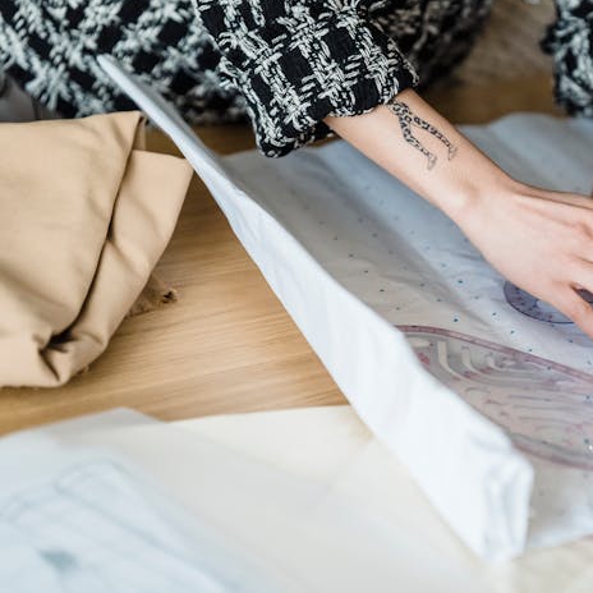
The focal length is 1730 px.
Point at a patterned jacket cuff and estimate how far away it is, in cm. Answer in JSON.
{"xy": [317, 78], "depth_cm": 127.6}
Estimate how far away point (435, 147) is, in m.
1.293
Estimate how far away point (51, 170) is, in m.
1.258
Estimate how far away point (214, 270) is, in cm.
133.4
